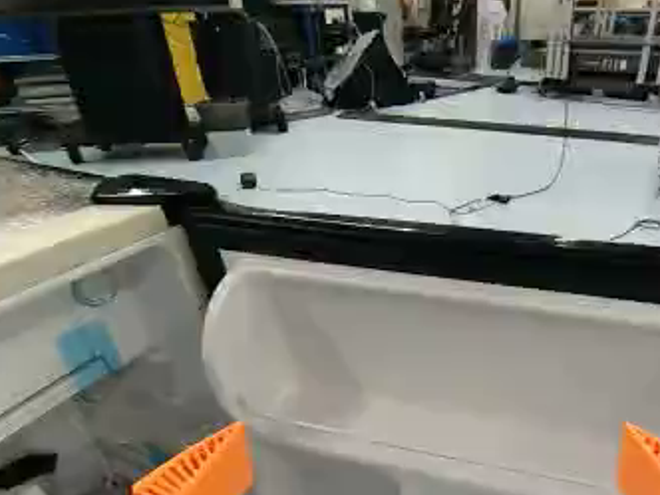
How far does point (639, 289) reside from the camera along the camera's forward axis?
257mm

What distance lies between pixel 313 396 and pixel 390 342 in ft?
0.323

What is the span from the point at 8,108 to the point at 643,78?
18.628 feet

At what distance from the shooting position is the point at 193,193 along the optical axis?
41.6 centimetres

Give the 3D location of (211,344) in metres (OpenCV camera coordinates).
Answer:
(-0.085, 0.073, 0.369)

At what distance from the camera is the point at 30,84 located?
4.630 metres

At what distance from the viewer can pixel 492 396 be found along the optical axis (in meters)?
0.331

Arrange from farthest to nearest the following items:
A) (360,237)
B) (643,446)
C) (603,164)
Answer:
(603,164) > (360,237) > (643,446)

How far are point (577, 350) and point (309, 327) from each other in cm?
20.9

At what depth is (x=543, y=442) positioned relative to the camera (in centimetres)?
31.8

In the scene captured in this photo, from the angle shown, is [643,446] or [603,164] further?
[603,164]

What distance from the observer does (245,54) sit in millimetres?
4548

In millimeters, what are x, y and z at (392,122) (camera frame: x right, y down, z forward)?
(614, -1160, 4709)

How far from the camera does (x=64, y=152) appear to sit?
14.696ft

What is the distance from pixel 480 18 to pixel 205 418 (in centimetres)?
857.8

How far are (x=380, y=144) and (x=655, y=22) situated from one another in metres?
3.329

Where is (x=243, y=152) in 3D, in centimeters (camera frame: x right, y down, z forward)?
(-61.8, -69.7, 404.3)

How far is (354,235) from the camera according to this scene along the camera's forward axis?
343 mm

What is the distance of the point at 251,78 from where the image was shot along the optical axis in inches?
181.91

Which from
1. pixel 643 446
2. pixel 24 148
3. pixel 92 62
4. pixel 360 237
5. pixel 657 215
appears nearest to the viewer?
pixel 643 446

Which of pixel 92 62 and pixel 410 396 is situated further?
pixel 92 62

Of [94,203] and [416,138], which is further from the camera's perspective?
[416,138]

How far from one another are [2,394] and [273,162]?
3.391 m
